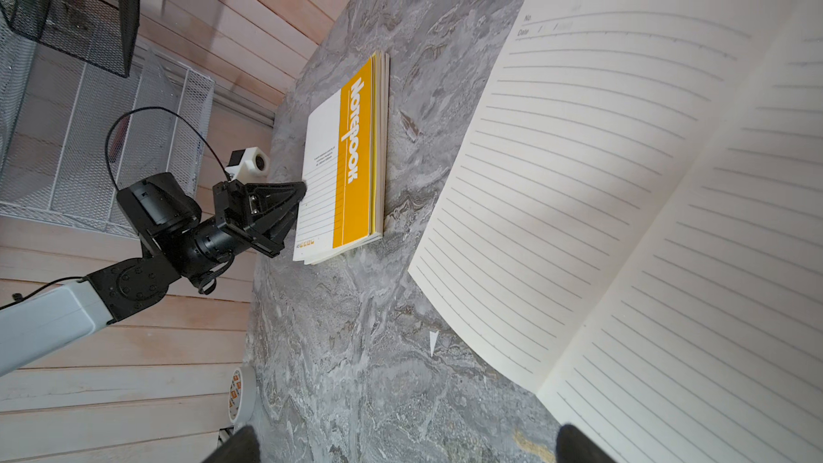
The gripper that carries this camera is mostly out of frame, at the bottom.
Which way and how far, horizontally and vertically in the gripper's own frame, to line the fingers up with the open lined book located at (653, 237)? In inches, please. It's 4.7 inches to the right and 1.3 inches up in the gripper's frame.
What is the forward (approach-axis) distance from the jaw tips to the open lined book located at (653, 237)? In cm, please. 8.1 centimeters ahead.
